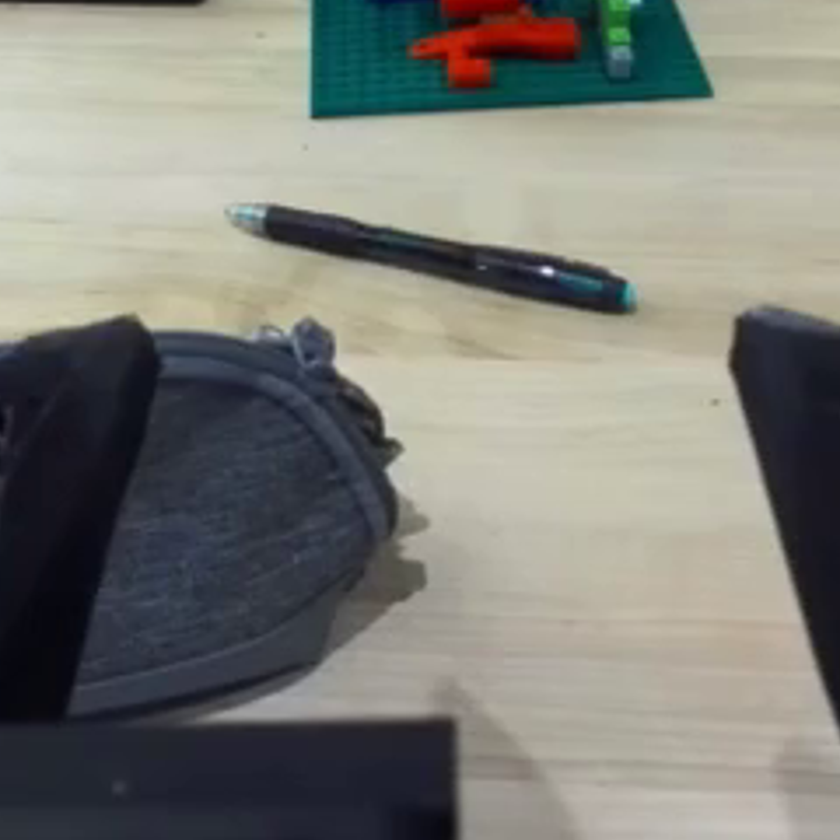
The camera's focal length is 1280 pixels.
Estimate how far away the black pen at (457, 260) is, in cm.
44.3
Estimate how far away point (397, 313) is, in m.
0.417
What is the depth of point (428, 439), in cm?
37.5
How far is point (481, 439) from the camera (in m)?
0.375
